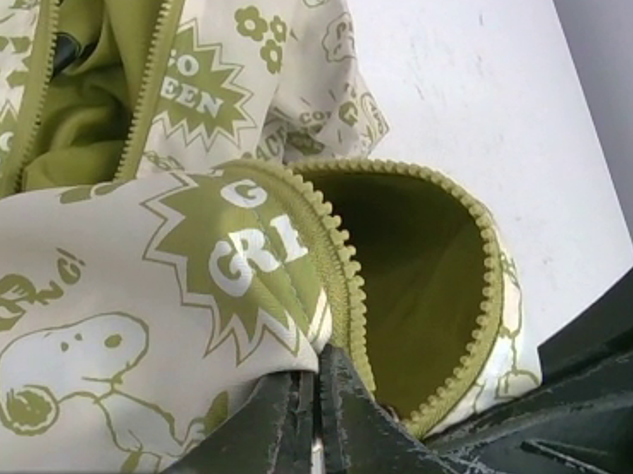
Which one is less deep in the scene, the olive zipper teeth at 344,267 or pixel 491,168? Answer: the olive zipper teeth at 344,267
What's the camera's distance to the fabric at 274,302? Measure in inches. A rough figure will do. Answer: approximately 5 in
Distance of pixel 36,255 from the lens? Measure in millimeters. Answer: approximately 145 mm
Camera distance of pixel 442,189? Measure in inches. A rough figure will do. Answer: approximately 7 in
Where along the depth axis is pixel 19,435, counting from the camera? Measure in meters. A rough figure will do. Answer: approximately 0.13 m
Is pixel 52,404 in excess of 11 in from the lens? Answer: no
